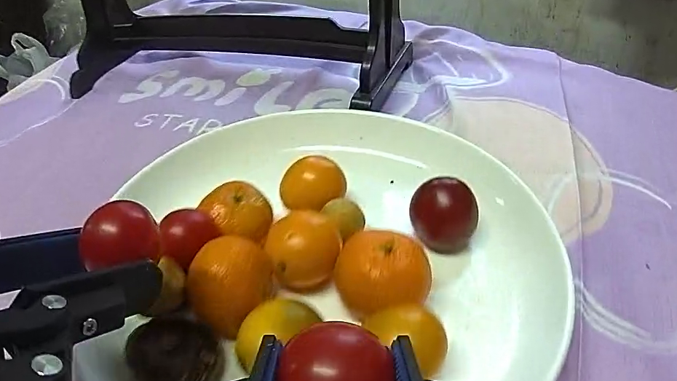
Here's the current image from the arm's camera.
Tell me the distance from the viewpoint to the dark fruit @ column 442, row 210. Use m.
About 0.231 metres
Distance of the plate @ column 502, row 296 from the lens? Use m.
About 0.220 metres
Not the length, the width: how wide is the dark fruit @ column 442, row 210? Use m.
About 0.037 metres
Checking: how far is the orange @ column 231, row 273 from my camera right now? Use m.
About 0.189 metres
